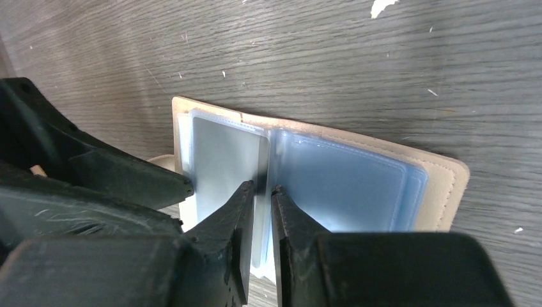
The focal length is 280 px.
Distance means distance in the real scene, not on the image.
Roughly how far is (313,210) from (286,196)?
2.2cm

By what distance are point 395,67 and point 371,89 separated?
1.2cm

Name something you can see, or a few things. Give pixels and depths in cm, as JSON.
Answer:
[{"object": "card holder", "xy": [447, 185], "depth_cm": 10.6}, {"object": "tabletop", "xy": [383, 64], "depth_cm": 10.6}]

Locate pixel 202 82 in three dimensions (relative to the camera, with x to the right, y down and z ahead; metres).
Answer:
(-0.038, -0.043, 0.159)

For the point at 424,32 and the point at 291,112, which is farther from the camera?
the point at 291,112

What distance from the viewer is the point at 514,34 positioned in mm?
85

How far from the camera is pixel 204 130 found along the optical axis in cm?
16.5

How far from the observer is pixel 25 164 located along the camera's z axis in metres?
0.153

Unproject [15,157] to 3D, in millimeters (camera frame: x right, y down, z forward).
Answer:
(-137, 0, 149)

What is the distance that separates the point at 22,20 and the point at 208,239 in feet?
1.021

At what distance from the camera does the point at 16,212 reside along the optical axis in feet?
0.373

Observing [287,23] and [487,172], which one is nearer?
[487,172]

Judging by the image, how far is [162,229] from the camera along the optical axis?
0.131 metres

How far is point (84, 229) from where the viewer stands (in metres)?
0.122

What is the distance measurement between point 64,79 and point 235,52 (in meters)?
0.195

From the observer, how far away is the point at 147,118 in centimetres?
19.7

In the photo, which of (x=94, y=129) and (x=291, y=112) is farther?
(x=94, y=129)

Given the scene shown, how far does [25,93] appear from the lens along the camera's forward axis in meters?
0.152
